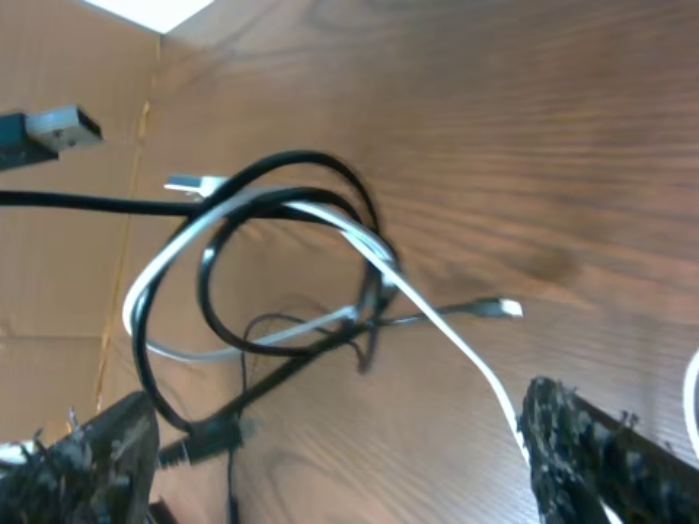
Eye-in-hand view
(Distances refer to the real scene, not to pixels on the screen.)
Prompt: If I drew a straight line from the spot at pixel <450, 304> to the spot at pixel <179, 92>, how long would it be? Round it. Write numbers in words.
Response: Sixty-four centimetres

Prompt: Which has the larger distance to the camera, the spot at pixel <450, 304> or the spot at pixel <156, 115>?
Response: The spot at pixel <156, 115>

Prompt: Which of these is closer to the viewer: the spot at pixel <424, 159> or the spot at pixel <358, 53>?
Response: The spot at pixel <424, 159>

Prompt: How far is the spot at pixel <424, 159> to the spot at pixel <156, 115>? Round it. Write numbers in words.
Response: Sixty-six centimetres

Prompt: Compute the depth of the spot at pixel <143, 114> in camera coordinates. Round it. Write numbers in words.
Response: Ninety centimetres

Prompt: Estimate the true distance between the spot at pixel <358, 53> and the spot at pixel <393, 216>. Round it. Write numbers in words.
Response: Seventeen centimetres

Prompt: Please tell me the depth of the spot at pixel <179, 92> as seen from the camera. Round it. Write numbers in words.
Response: Seventy-seven centimetres

